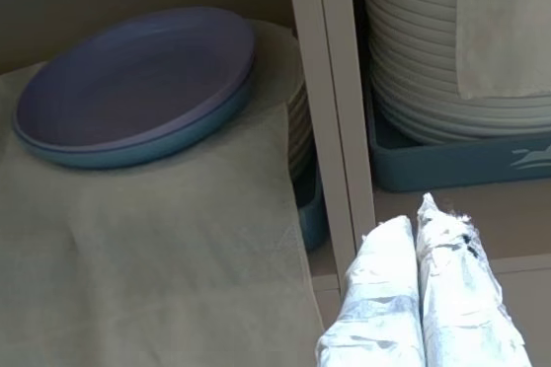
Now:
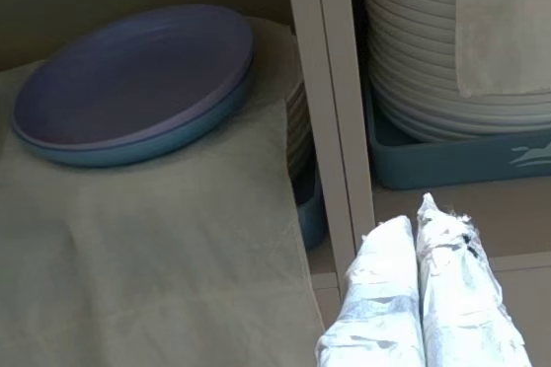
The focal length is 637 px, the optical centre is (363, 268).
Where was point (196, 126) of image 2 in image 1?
[198, 128]
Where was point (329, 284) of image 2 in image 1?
[330, 286]
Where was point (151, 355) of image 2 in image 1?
[152, 356]
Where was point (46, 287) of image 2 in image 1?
[48, 288]
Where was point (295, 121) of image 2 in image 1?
[296, 124]
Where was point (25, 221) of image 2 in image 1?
[26, 222]
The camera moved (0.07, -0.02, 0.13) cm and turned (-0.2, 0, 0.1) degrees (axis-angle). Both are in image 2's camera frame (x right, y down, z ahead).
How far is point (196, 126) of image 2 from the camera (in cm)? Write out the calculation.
Match in image 1: (198, 128)
Lens distortion: small
Without the rotation = (198, 128) rotated by (0.2, 0, -0.1) degrees = (198, 126)
Disparity in x = 198 - 196 = 2 px, too small to triangulate
Depth by eye ≈ 44.5 cm
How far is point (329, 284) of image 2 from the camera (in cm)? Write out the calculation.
Match in image 1: (330, 286)
Lens distortion: small
Without the rotation = (330, 286) rotated by (0.2, 0, -0.1) degrees = (330, 284)
Disparity in x = 330 - 329 = 1 px, too small to triangulate
Depth by eye ≈ 45.7 cm
